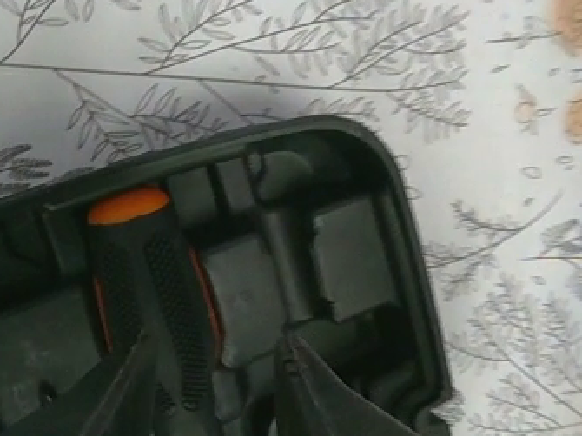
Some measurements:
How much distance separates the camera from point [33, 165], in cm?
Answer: About 19.1 cm from the camera.
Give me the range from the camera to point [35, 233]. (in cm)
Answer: Estimated at 18.9 cm.
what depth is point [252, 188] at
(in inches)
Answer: I'd estimate 8.0 in.
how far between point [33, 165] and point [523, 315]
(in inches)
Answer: Close to 7.9 in.
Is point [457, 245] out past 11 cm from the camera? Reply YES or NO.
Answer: YES
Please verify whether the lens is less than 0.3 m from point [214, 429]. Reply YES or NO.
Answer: YES
